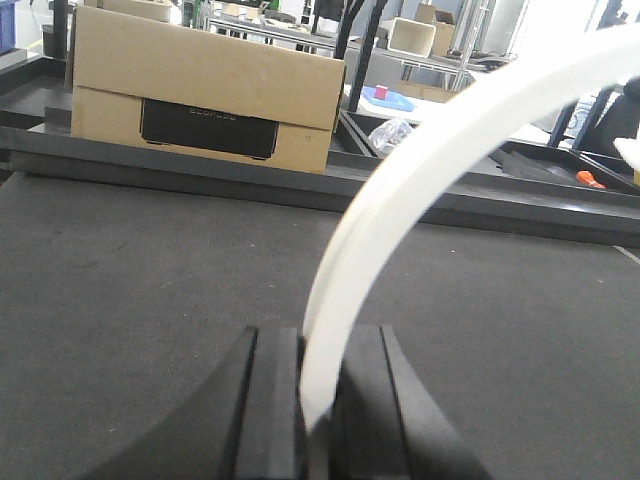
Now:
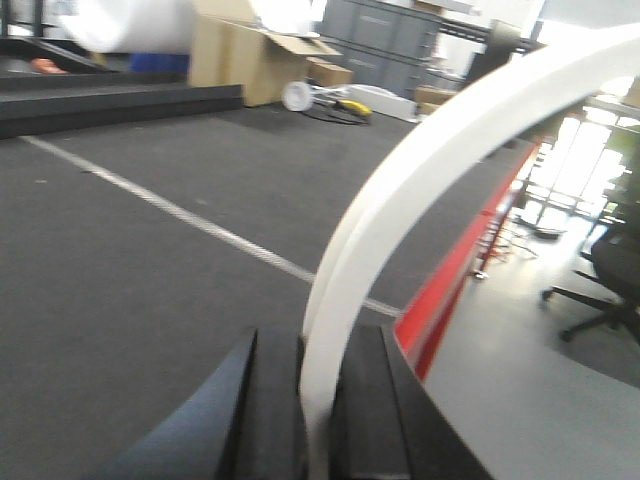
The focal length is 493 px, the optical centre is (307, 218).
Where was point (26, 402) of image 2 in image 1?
[158, 417]
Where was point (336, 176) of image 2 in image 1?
hidden
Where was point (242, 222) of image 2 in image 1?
hidden
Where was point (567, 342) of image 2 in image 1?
out of view
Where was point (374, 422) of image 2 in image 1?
on the gripper
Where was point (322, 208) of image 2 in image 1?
[423, 228]
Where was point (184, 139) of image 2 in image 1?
hidden
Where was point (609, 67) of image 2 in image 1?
moved
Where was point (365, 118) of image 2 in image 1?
hidden
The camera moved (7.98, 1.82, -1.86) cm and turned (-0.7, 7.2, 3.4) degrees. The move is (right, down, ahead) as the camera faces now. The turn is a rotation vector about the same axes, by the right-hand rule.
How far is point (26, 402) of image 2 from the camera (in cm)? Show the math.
In image 1: (158, 417)
Lens distortion: small
Without the rotation = (158, 417) rotated by (0.7, -7.2, -3.4) degrees = (101, 430)
Parallax in x = 101 - 26 = 75 px
Pixels from centre = 101 - 307 = -206 px
Depth = (focal length * move right - pixels from centre * move ahead) / parallax = (493 * 7.98 - (-206) * (-1.86)) / 75 = (3934.14 - 383.16) / 75 = 3550.98 / 75 = 47.3 cm
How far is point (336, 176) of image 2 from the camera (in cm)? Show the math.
In image 1: hidden, so can't triangulate
Estimated depth: about 125.9 cm
